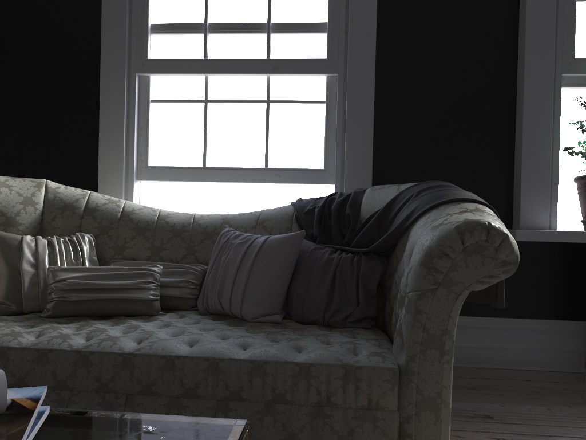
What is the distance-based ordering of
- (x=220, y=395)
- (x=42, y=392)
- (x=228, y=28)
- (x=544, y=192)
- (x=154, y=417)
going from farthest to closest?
(x=228, y=28), (x=544, y=192), (x=220, y=395), (x=154, y=417), (x=42, y=392)

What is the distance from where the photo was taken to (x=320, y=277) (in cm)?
237

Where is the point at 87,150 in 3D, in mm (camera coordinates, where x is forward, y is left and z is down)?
(3589, 1451, -560)

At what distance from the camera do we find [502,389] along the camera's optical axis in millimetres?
2885

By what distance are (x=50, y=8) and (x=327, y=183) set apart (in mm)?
2335

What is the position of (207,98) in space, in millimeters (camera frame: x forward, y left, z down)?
(3473, 586, -898)

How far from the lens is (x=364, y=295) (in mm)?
2279

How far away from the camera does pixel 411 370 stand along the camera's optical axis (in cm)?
177

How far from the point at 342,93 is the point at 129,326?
2016 millimetres

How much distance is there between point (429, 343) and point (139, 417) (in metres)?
1.14

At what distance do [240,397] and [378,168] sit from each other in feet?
6.67

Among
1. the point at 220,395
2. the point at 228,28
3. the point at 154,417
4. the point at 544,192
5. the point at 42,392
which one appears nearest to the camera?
the point at 42,392

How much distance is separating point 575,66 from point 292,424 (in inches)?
112

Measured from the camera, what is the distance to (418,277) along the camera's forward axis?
1.79 metres

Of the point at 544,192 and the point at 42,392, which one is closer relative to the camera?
the point at 42,392

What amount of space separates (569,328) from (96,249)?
9.77 feet

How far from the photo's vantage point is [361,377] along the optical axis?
1.78 metres

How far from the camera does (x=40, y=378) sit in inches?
74.6

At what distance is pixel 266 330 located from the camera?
219 cm

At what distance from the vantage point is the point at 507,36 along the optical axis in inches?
131

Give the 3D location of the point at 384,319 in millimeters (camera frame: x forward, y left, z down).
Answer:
(2423, -436, 426)

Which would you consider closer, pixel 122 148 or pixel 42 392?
pixel 42 392

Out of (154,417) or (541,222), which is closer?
(154,417)
